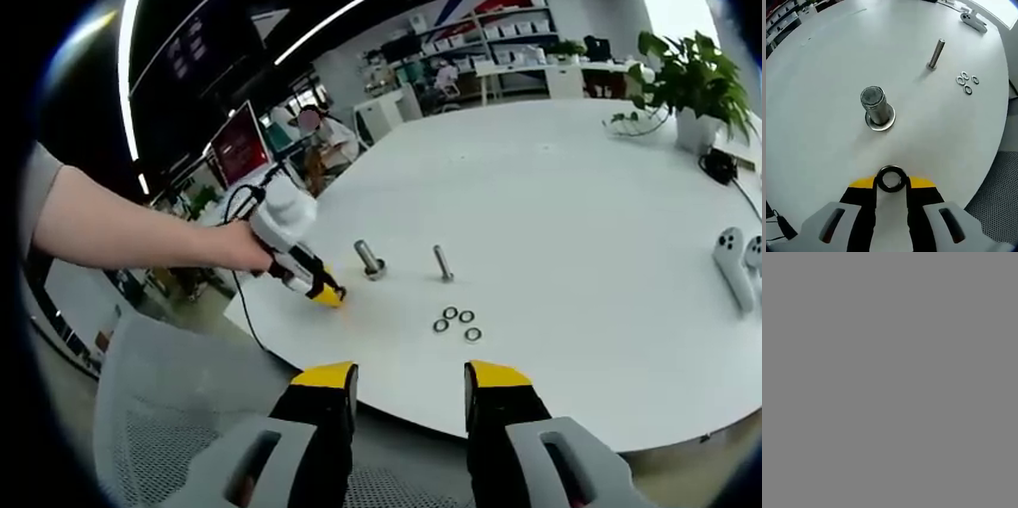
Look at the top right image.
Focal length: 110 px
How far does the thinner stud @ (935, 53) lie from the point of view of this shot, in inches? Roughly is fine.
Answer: 5in
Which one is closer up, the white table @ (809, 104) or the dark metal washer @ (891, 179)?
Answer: The dark metal washer
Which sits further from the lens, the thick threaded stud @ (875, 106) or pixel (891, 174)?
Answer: Pixel (891, 174)
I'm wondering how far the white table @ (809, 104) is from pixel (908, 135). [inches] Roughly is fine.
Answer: 7in
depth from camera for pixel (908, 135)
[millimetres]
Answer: 143mm
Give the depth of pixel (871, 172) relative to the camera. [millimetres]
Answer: 133mm
